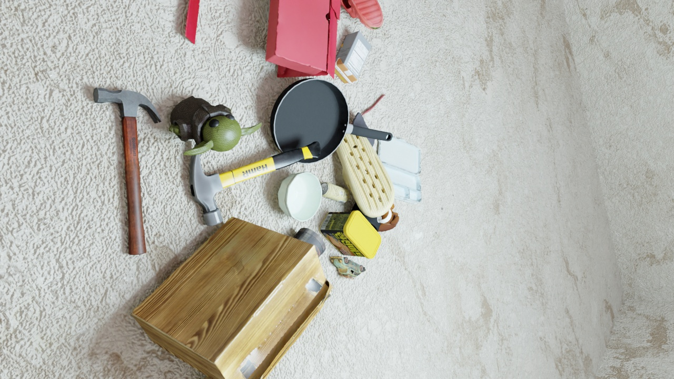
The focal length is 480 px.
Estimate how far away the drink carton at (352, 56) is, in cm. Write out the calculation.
Edges: (361, 33), (341, 80)
True size across the view ≈ 13.8 cm
Size in the image = √((361 - 341)² + (80 - 33)²) = 51 px
Distance from the camera = focal length × true size / size in the image = 480 × 13.8 / 51 = 129.9 cm
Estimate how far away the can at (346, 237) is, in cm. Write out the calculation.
Edges: (329, 212), (374, 256)
True size across the view ≈ 16.2 cm
Size in the image = √((374 - 329)² + (256 - 212)²) = 63 px
Distance from the camera = focal length × true size / size in the image = 480 × 16.2 / 63 = 123.4 cm
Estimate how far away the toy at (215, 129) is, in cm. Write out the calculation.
Edges: (175, 105), (256, 130)
True size across the view ≈ 16.5 cm
Size in the image = √((256 - 175)² + (130 - 105)²) = 85 px
Distance from the camera = focal length × true size / size in the image = 480 × 16.5 / 85 = 93.2 cm
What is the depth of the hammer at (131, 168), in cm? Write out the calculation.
Edges: (102, 88), (140, 254)
True size across the view ≈ 31.3 cm
Size in the image = √((140 - 102)² + (254 - 88)²) = 170 px
Distance from the camera = focal length × true size / size in the image = 480 × 31.3 / 170 = 88.4 cm
